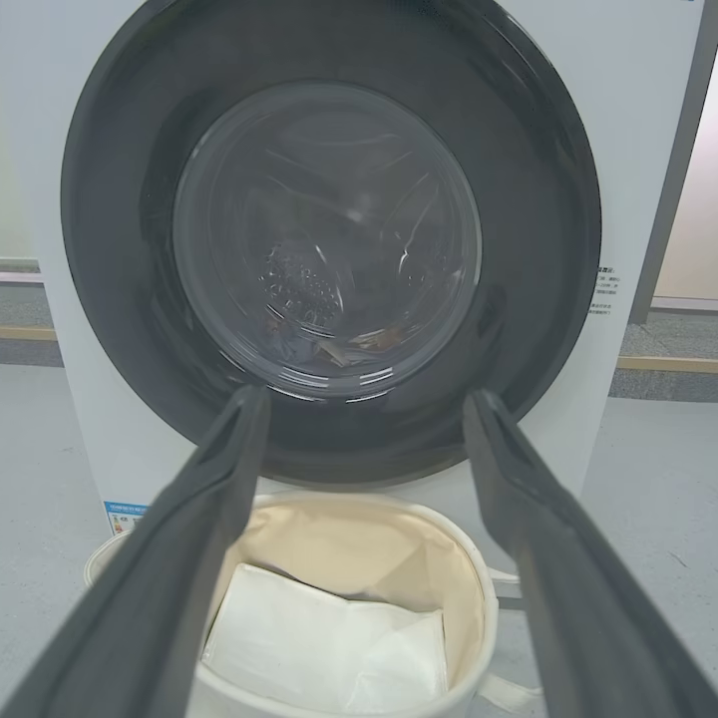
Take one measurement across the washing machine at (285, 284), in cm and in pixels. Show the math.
Real size ~ 59.5 cm
Edge pixels: (45, 284), (634, 284)
Size in the image = 634 - 45 = 589 px
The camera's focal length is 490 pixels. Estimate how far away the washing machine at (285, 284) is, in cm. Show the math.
Depth = focal length * real size / size in the image = 490 * 59.5 / 589 = 49.5 cm
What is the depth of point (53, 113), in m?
0.425
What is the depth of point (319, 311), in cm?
54.1
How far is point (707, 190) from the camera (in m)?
1.350
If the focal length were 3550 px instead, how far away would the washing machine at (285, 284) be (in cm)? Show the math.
Depth = focal length * real size / size in the image = 3550 * 59.5 / 589 = 358.6 cm
